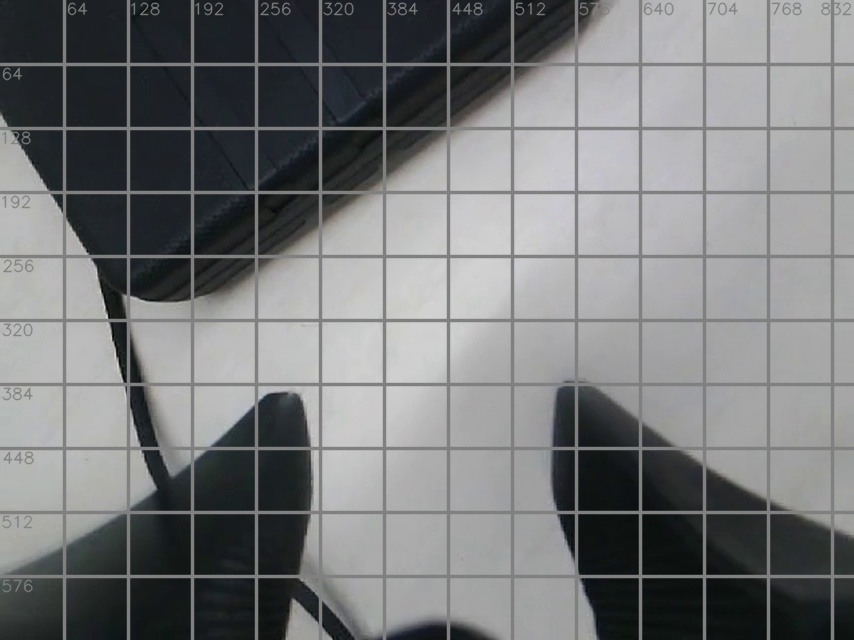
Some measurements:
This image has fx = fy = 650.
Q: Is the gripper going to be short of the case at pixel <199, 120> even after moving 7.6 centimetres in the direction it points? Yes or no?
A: Yes
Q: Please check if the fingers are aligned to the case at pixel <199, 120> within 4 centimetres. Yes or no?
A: No
